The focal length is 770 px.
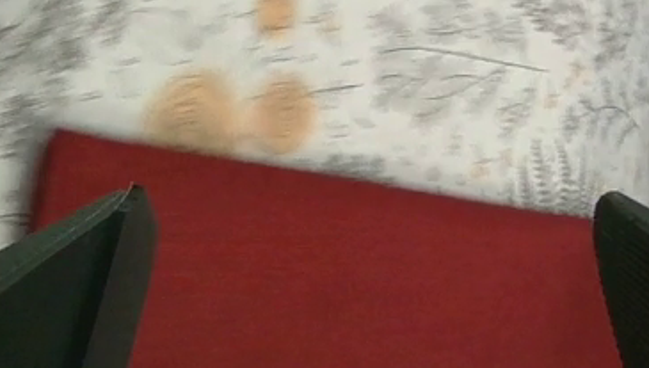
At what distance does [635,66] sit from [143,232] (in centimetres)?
48.9

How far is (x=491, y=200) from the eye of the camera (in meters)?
0.406

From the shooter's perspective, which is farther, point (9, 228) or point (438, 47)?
point (438, 47)

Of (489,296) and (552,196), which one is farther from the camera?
(552,196)

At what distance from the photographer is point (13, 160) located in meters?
0.207

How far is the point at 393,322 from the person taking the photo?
1.137 ft

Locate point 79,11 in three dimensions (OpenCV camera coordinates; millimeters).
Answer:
(-68, -48, 213)

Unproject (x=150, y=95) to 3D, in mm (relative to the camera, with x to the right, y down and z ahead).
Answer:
(-53, -27, 235)

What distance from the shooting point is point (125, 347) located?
14.0cm

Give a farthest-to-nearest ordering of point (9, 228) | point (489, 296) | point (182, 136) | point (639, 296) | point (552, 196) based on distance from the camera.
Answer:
point (552, 196) → point (489, 296) → point (182, 136) → point (9, 228) → point (639, 296)

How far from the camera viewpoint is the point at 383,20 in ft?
1.032

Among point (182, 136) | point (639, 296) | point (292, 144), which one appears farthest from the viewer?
point (292, 144)

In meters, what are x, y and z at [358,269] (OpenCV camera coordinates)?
(0.015, 0.035, 0.322)

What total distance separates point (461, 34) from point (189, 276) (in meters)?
0.184

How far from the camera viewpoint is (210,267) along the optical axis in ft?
0.860

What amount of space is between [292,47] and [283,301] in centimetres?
9.4

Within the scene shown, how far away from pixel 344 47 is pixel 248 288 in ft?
0.326

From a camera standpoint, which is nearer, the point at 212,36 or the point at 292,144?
the point at 212,36

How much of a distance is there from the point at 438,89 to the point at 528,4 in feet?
0.323

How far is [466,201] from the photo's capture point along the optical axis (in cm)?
38.1

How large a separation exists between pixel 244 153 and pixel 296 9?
5.6 centimetres

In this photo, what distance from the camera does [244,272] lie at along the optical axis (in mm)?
273

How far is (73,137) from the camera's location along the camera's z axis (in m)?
0.213
